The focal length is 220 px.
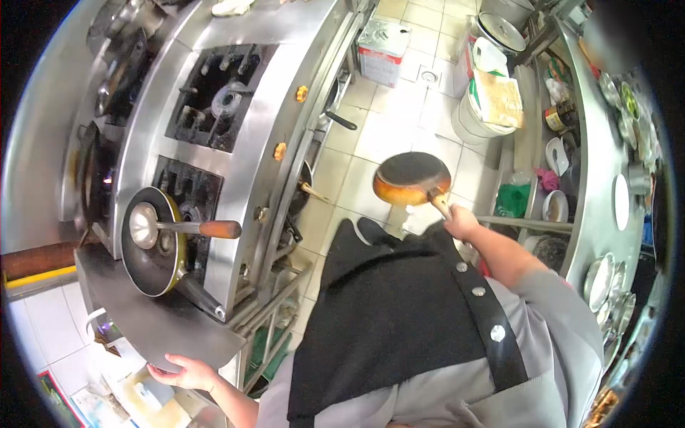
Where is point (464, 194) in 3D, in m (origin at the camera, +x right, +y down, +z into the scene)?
(0.752, -0.145, 1.109)

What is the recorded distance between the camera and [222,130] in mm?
446

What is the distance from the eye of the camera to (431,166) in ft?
2.109

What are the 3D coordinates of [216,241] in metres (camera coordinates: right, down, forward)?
(-0.278, 0.052, 0.462)

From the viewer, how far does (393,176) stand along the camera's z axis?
680 mm

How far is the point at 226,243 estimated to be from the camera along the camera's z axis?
1.510 ft

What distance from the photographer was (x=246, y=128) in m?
0.436

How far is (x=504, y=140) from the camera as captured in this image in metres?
0.920

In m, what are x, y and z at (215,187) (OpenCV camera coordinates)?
(-0.280, -0.074, 0.454)

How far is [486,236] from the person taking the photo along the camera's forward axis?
398mm

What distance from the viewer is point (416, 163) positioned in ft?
2.221

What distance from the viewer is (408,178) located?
0.648m

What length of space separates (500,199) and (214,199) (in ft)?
3.999

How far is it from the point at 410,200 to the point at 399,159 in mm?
184
